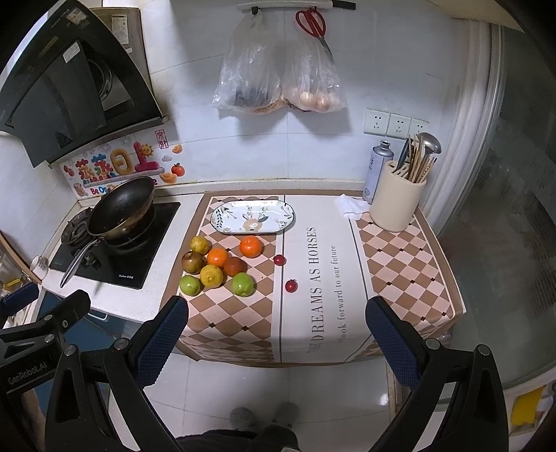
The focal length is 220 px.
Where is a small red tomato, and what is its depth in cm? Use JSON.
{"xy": [290, 286], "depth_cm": 54.1}
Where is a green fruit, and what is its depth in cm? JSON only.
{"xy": [190, 284], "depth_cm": 52.4}
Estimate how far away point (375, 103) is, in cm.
55.9
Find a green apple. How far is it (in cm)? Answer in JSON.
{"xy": [242, 283], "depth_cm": 52.2}
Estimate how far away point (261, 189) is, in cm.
83.9
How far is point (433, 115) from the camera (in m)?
0.540
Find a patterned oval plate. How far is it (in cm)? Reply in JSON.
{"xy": [257, 215], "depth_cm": 73.3}
